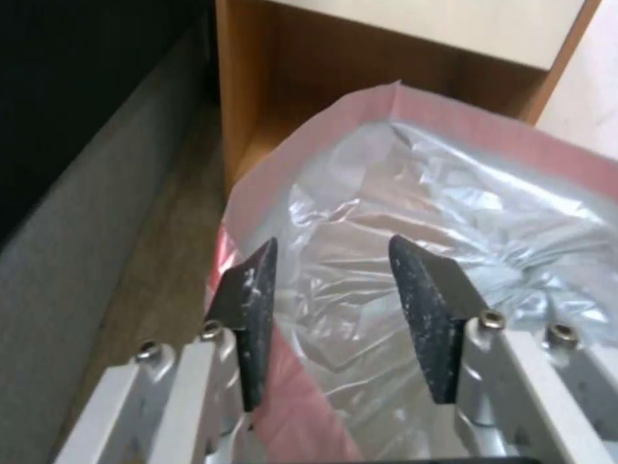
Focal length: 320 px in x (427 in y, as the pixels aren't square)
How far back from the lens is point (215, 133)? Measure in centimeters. Close to 65.6 cm.
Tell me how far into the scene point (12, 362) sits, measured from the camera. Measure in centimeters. It's roughly 29.2 cm from the lens.
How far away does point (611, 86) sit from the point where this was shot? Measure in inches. Looks like 26.3 in.
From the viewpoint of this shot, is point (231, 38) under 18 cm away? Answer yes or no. No.
